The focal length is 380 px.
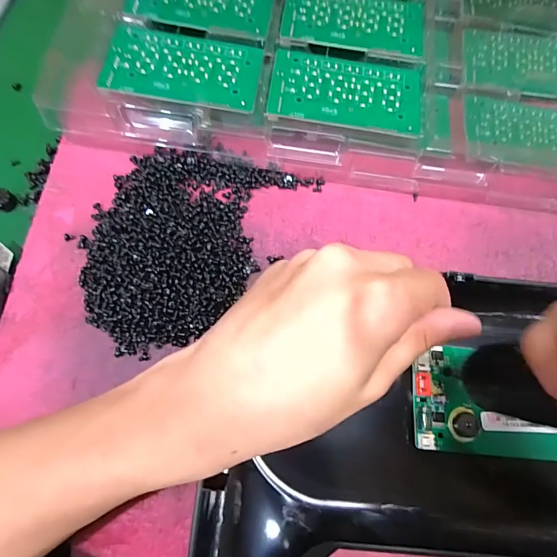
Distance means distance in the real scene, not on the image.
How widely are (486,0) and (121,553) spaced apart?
481mm

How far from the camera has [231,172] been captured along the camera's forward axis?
26.7cm

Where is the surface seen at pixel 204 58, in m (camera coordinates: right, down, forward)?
(-0.053, -0.157, 0.268)

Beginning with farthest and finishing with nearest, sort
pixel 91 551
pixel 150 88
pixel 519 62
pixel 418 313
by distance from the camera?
pixel 519 62 → pixel 150 88 → pixel 91 551 → pixel 418 313

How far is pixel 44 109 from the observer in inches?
9.88

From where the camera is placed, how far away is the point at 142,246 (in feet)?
0.769

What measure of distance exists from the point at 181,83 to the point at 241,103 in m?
0.044

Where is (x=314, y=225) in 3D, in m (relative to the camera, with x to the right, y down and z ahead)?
(0.025, -0.037, 0.262)

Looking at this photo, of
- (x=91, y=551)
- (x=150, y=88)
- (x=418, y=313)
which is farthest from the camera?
(x=150, y=88)

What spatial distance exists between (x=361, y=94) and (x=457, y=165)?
0.086 meters

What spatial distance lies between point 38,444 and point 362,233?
215mm

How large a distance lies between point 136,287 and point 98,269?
32 mm

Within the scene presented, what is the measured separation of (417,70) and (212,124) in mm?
156

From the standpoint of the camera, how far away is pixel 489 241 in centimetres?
26.4

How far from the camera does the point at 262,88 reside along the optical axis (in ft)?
0.860

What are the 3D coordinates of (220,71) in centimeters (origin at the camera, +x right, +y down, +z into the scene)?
(-4.1, -14.6, 26.5)

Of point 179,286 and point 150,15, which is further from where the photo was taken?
point 150,15

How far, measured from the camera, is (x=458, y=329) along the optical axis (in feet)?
0.540

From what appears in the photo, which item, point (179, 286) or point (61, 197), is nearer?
point (179, 286)

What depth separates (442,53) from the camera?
30.3 centimetres

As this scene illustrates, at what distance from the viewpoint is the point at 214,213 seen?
25.6cm

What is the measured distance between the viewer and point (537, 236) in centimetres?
26.8

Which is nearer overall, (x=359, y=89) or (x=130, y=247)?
(x=130, y=247)
